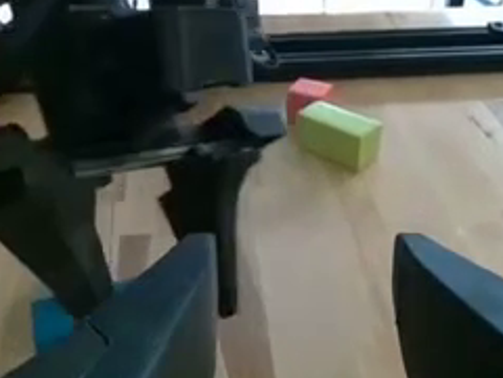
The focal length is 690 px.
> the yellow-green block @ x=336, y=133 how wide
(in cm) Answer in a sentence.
A gripper closing on the yellow-green block @ x=336, y=133 needs an opening of about 4.0 centimeters.
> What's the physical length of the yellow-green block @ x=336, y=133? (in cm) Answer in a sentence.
In real life, the yellow-green block @ x=336, y=133 is about 6.5 centimeters long.
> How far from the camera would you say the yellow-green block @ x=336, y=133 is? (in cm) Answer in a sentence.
The depth of the yellow-green block @ x=336, y=133 is 51.9 centimeters.
